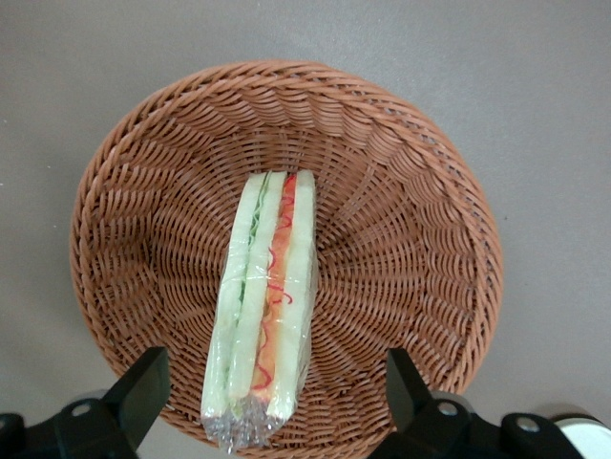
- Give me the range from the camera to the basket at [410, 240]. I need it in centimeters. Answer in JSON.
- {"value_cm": 26.9}
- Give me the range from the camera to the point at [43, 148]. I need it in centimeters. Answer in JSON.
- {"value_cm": 29.4}
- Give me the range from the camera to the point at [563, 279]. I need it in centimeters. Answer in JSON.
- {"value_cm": 28.3}
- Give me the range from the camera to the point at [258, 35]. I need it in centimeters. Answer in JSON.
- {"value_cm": 25.4}
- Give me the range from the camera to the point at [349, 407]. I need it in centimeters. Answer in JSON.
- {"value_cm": 30.1}
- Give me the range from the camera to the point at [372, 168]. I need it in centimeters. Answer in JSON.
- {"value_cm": 25.7}
